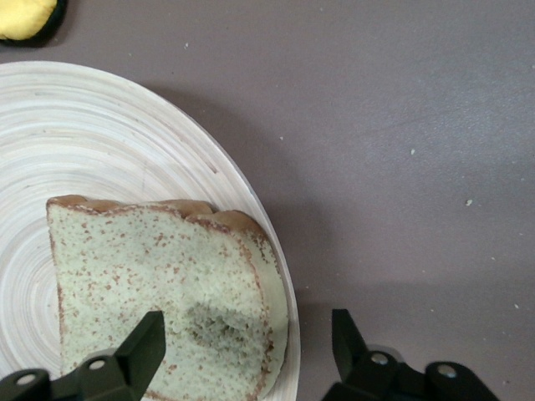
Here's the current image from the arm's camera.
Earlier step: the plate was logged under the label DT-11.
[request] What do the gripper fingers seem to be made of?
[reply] Black plastic or metal, with screws
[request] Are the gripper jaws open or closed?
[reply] The gripper jaws are open, with a wide gap between them.
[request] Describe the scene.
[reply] A round, pale plate with a swirled pattern sits on a grey-brown surface, holding bread with a brown crust. Two black gripper fingers reach in from the bottom edge. Part of a yellow and black object shows in the top left corner, and small crumbs or specks dot the surface.
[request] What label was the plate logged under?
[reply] The plate was logged under the label DT-11.
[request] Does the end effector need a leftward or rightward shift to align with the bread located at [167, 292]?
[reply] Left.
